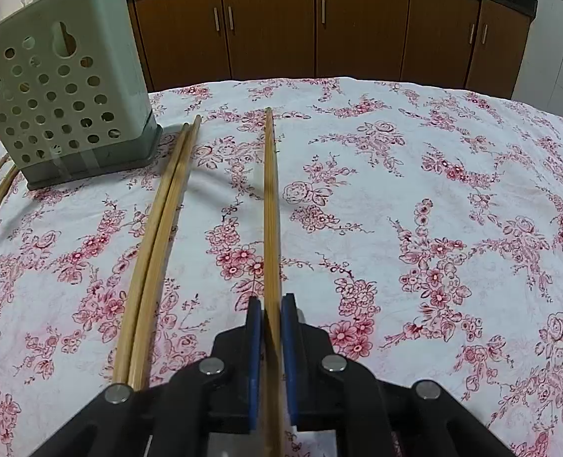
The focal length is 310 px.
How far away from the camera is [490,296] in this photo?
0.418 feet

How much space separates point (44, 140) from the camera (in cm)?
16.9

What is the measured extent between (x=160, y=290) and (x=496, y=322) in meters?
0.17

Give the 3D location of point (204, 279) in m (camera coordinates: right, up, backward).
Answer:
(-0.037, -0.024, -0.141)

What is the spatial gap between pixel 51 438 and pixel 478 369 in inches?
6.08

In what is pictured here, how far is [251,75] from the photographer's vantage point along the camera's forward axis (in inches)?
48.40

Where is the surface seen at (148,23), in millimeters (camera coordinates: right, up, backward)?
(-546, 866, -983)

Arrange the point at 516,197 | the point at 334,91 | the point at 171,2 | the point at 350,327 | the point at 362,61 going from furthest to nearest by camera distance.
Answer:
1. the point at 362,61
2. the point at 171,2
3. the point at 334,91
4. the point at 516,197
5. the point at 350,327

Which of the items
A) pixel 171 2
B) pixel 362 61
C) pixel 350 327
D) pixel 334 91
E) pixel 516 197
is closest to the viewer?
pixel 350 327

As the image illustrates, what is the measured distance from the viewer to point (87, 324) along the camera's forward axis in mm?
123

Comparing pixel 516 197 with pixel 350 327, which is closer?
pixel 350 327

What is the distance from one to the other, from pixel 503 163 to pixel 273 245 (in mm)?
210

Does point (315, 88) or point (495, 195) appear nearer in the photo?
point (495, 195)

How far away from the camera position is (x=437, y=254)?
14.7 centimetres

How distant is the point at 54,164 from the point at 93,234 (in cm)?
8.6

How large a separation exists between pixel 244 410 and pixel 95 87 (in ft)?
0.63

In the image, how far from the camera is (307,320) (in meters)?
0.13

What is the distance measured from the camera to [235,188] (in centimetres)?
18.4

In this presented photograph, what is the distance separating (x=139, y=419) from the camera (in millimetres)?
61

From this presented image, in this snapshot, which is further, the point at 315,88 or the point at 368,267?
the point at 315,88

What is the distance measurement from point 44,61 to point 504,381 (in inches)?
11.89

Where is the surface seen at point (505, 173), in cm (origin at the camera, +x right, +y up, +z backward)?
(18.2, 4.5, -19.6)

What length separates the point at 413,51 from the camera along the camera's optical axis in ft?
3.71
